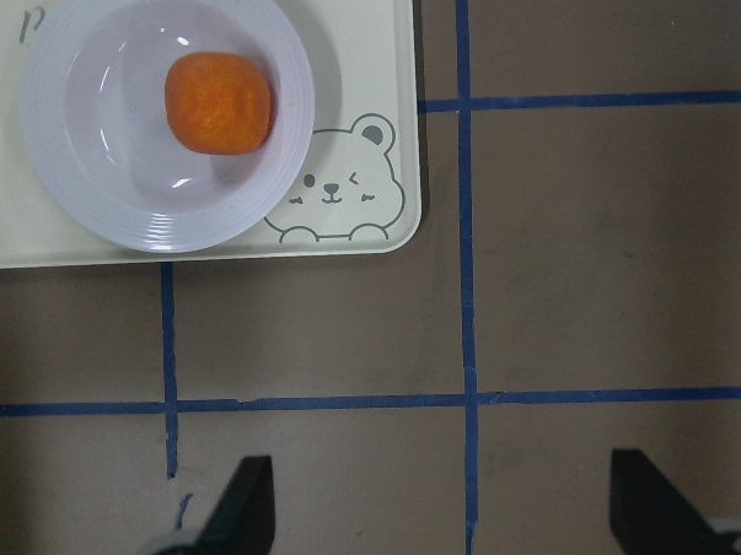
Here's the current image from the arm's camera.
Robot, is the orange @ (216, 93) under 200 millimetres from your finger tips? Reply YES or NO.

NO

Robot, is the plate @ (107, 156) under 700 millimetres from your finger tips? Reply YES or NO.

YES

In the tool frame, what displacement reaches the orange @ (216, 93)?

136 millimetres to the left / 146 millimetres up / 250 millimetres forward

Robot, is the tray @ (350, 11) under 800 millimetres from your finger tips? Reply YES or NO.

YES

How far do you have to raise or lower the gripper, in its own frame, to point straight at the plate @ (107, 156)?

108 millimetres up

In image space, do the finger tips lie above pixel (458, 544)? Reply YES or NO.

YES

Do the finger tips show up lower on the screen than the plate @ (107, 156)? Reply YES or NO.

YES

